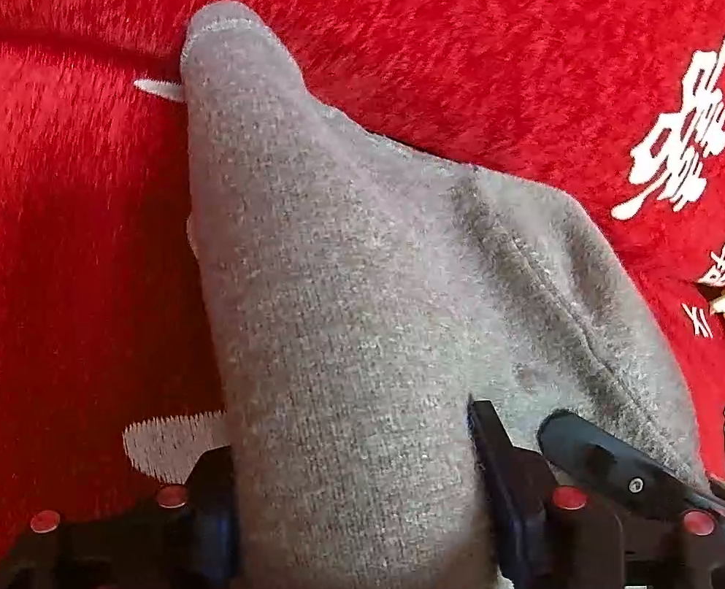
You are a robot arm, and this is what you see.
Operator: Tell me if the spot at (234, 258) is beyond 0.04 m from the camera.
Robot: Yes
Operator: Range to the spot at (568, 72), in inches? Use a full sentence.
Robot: The depth of the spot at (568, 72) is 9 in.
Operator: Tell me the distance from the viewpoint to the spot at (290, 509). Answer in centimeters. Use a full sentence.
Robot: From the viewpoint of this photo, the spot at (290, 509) is 8 cm away.
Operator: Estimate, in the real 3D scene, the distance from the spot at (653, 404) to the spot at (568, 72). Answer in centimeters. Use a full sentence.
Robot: The direct distance between the spot at (653, 404) and the spot at (568, 72) works out to 19 cm.
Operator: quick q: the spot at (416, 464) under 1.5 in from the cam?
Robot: No
